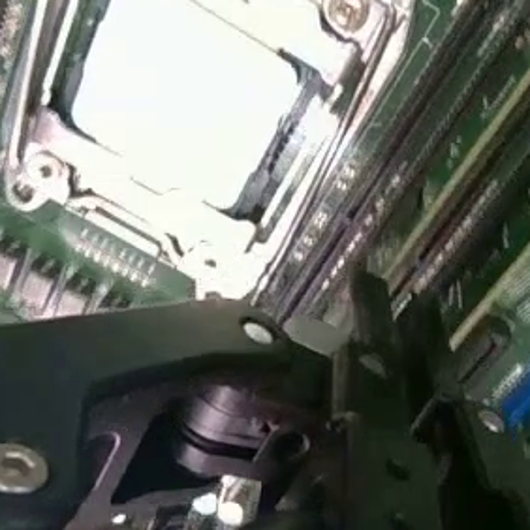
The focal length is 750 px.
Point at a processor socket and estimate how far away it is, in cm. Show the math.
Location: (226, 57)
Edge pixels: (59, 26), (352, 133)
Apparent span = √((352 - 59)² + (133 - 26)²) = 312 px
Real span ≈ 6.9 cm
Depth = focal length × real span / apparent span = 750 × 6.9 / 312 = 16.6 cm
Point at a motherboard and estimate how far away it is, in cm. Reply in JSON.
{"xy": [46, 166], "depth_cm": 18.2}
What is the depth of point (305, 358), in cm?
12.2
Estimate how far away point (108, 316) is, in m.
0.100
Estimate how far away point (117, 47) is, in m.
0.163
